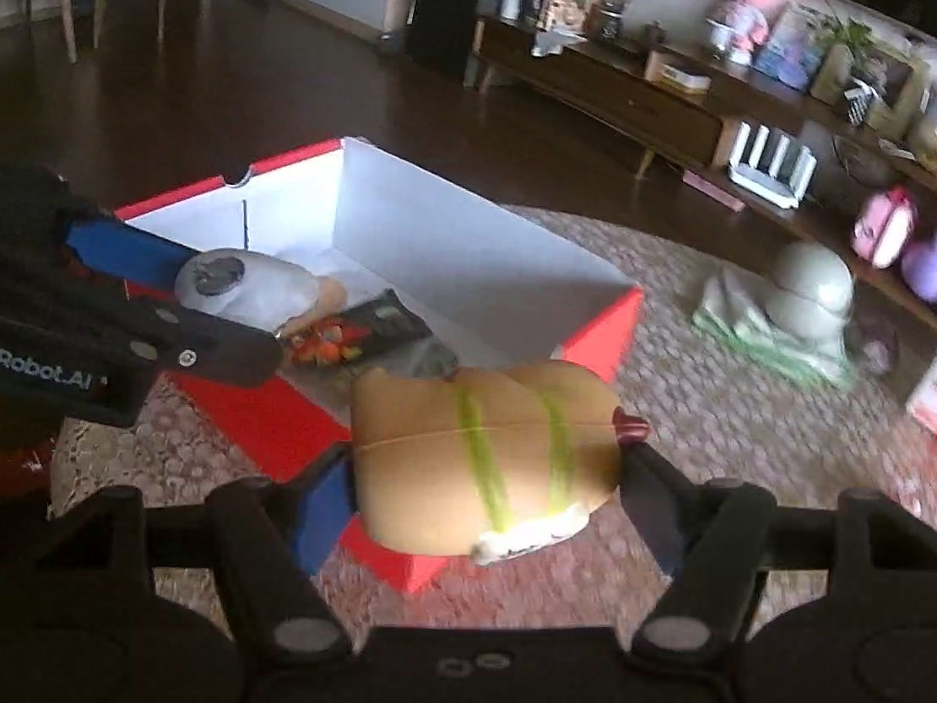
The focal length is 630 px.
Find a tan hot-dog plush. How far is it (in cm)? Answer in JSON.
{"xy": [481, 463], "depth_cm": 12.6}
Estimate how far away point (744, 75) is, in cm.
177.7
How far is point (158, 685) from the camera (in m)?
0.044
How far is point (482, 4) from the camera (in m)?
2.384
